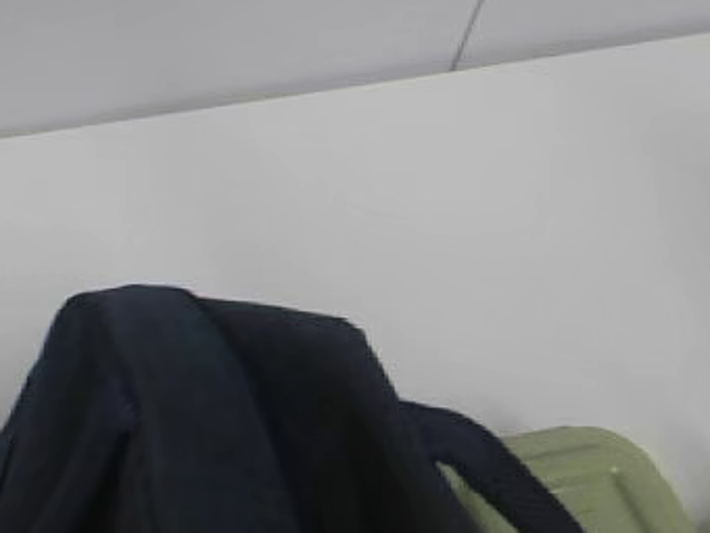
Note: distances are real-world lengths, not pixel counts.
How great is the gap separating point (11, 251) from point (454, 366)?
22.3cm

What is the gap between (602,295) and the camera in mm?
567

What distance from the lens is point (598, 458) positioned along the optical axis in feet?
1.484

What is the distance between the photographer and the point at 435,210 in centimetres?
57.5

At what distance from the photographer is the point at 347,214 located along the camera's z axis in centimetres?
55.7

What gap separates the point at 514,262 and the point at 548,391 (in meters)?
0.081

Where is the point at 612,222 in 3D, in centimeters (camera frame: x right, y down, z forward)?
(14.6, -2.5, 60.6)

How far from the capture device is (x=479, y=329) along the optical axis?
529 mm

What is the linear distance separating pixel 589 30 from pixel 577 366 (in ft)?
0.970

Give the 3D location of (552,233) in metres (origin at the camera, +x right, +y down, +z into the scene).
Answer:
(0.109, -0.019, 0.587)

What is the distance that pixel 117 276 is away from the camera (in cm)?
49.1

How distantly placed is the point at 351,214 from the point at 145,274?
12.2 centimetres

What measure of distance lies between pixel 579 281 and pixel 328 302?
144 mm

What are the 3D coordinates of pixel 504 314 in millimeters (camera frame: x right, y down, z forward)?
(76, 25, 540)

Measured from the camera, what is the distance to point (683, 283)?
589 millimetres

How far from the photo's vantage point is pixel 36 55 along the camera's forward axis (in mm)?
521

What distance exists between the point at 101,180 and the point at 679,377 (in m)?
0.313

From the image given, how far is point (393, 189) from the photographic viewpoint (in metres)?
0.577
